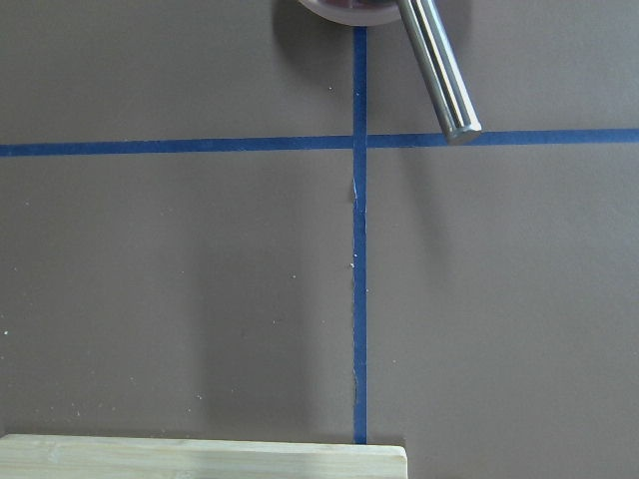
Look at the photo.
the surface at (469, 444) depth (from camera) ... 0.352 m
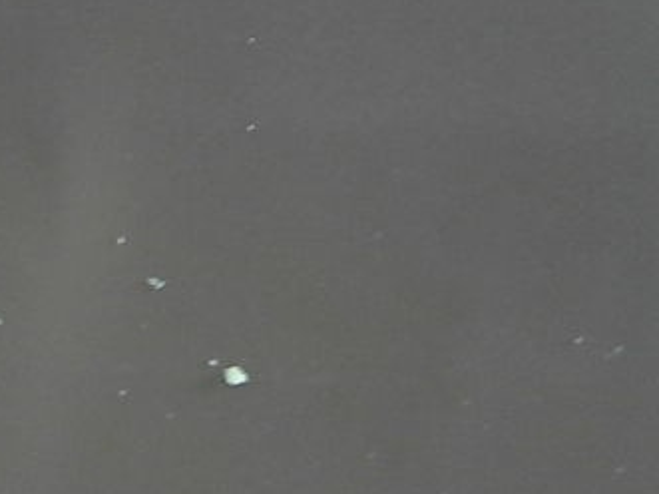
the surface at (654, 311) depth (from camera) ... 0.290 m
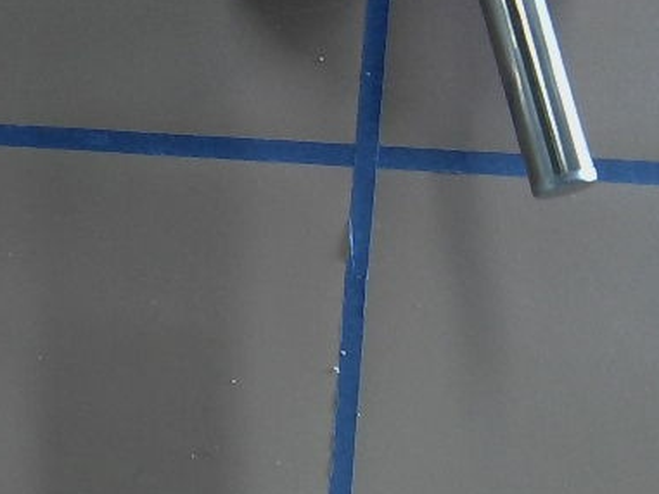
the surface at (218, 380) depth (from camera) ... 0.356 m
